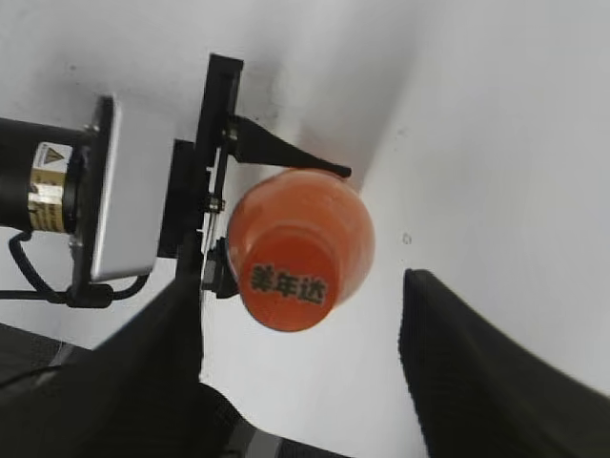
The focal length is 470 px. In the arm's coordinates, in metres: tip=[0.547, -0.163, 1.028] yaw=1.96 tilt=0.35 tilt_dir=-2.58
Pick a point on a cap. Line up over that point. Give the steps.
Cap: at (287, 281)
Spot straight below the gripper: (302, 308)
Gap right in the picture ≈ -0.005 m
Gap up in the picture ≈ 0.007 m
Picture right, in the arm's axes = (cos(yaw), sin(yaw)) = (cos(1.96), sin(1.96)) = (-0.379, 0.925)
Picture up, in the arm's axes = (-sin(yaw), cos(yaw)) = (-0.925, -0.379)
Move = gap right * picture right + gap up * picture up = -0.005 * (-0.379, 0.925) + 0.007 * (-0.925, -0.379) = (-0.005, -0.007) m
Goal = tip + move = (0.547, -0.163) + (-0.005, -0.007) = (0.542, -0.170) m
Length of the move = sqrt((-0.005)^2 + (-0.007)^2) = 0.009 m
Lined up already (within 0.02 m)? 0.009 < 0.02, so yes
